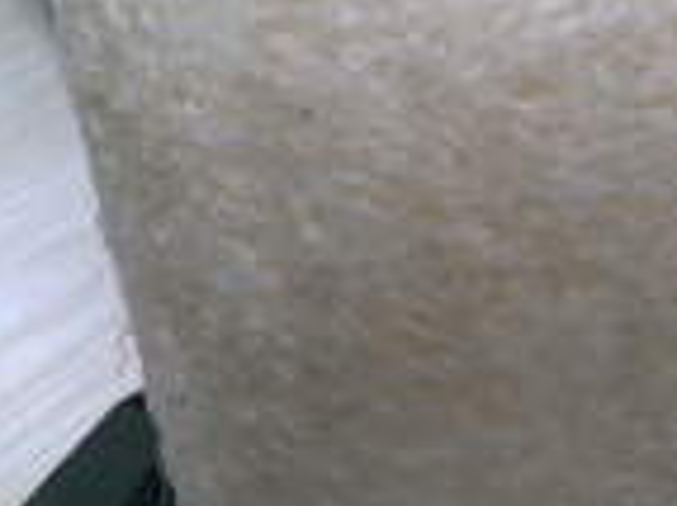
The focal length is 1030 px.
Looking at this photo, what's the depth of the spot at (x=258, y=352)?
Answer:
58mm
Tell me whether the spot at (x=210, y=191) is closer to the camera than the spot at (x=134, y=451). Return a boolean.
Answer:
true
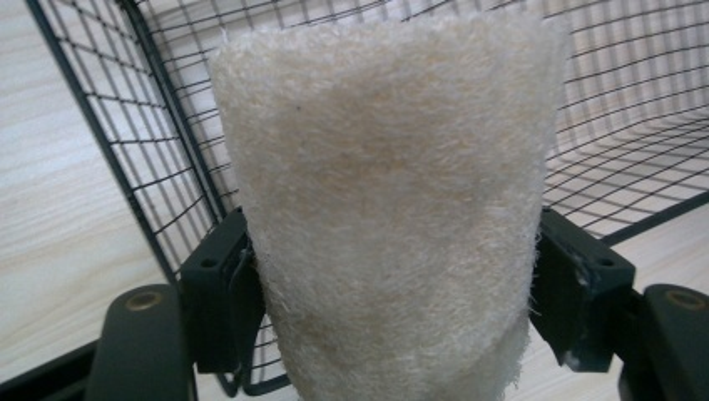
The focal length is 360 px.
Looking at this photo, what's the depth of the spot at (x=647, y=42)?
Answer:
218mm
Tell me whether the spot at (x=637, y=196) is closer to the camera than the spot at (x=4, y=234). Return a boolean.
Answer:
false
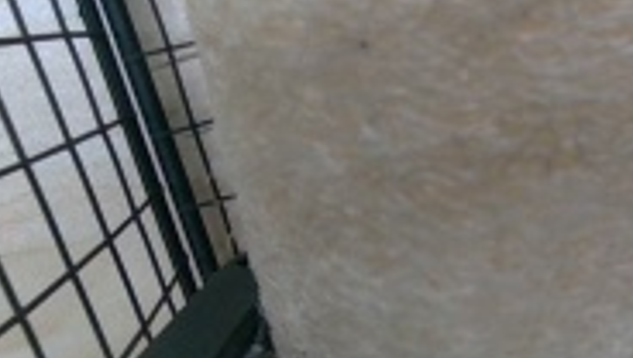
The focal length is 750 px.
Looking at this photo, what's the depth of the spot at (x=221, y=345)?
Answer:
76mm
Tell me whether the spot at (x=115, y=5) is closer to the camera than the spot at (x=473, y=239). Return a boolean.
Answer:
false
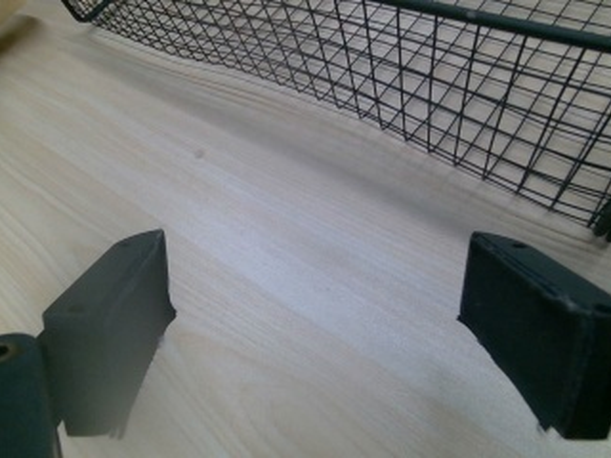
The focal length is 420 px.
Looking at this photo, what's the depth of the spot at (x=373, y=172)?
Answer:
194mm
Tell me whether the spot at (x=436, y=165) is closer to the camera than the spot at (x=83, y=333). Return a boolean.
Answer:
false
